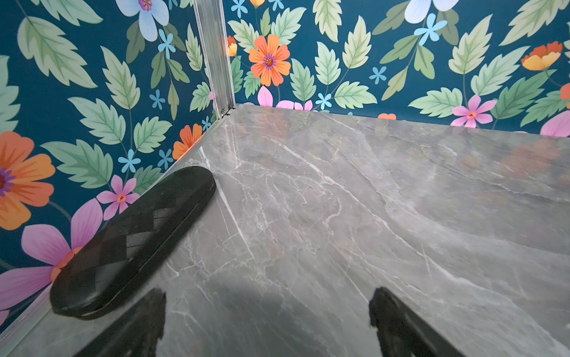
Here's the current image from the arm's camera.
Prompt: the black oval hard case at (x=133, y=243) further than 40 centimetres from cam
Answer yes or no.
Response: No.

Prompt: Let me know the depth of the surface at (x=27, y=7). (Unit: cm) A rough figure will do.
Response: Around 17 centimetres.

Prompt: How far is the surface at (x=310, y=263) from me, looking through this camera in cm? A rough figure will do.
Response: Around 20 centimetres.

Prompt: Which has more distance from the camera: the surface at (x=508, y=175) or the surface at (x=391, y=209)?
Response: The surface at (x=508, y=175).

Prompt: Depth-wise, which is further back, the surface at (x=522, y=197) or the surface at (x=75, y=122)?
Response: The surface at (x=522, y=197).

